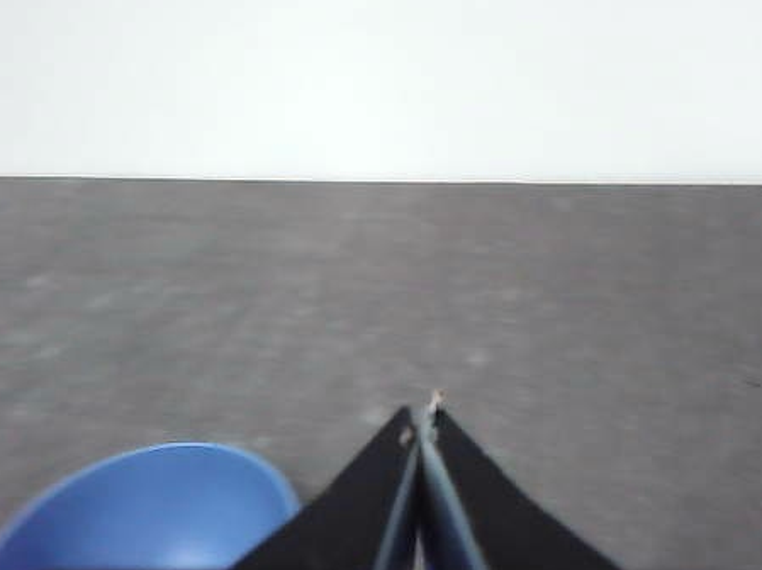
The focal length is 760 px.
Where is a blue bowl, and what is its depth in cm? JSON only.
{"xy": [138, 525], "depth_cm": 41.0}
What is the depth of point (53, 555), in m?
0.382
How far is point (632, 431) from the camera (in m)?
0.486
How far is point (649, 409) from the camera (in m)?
0.500
